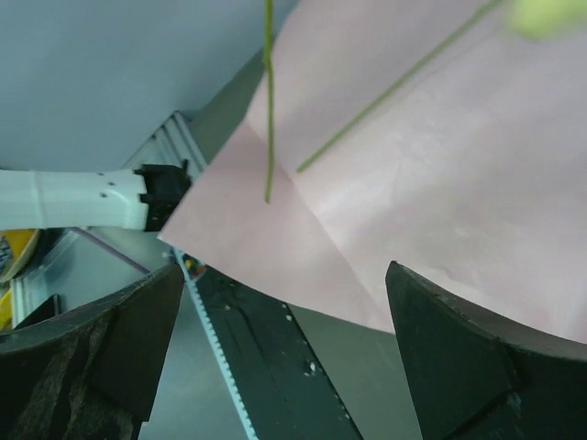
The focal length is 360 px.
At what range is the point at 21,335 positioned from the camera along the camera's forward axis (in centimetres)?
7.7

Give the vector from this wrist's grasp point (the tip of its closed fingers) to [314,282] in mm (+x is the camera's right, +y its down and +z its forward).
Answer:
(30, 55, 304)

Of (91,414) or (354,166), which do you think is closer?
(91,414)

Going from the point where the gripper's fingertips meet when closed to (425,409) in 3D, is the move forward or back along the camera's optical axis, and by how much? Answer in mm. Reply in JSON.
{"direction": "back", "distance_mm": 40}

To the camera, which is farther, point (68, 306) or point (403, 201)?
point (68, 306)

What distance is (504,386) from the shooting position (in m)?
0.069

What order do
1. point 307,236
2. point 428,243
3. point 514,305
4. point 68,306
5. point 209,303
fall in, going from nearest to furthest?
point 514,305, point 428,243, point 307,236, point 209,303, point 68,306

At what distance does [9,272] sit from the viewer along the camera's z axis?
0.754 meters

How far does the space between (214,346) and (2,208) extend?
30.1cm

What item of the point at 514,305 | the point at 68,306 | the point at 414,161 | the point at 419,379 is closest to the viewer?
the point at 419,379

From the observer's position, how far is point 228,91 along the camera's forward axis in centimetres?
67.8

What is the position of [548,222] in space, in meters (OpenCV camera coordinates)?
(0.253, -0.001, 0.354)

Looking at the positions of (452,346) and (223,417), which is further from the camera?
(223,417)

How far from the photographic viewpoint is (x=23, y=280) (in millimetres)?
834

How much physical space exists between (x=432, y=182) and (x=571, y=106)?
0.517ft

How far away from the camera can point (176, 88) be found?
0.707 metres

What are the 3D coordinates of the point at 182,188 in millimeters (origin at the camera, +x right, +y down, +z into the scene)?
(-146, -45, 471)

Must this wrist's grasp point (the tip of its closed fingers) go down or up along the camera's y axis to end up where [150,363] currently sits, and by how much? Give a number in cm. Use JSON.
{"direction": "down", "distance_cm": 2.5}

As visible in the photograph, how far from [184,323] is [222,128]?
34.3 centimetres

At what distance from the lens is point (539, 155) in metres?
0.376

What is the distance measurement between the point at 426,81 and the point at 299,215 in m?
0.245

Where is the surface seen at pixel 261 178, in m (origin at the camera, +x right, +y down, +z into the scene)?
(-0.046, -0.065, 0.526)

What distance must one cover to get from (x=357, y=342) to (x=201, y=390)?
0.238 meters

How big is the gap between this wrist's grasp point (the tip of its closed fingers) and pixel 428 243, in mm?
299

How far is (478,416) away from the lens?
0.258 feet

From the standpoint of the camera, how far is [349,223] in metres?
0.463

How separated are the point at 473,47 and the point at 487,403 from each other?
49.6cm
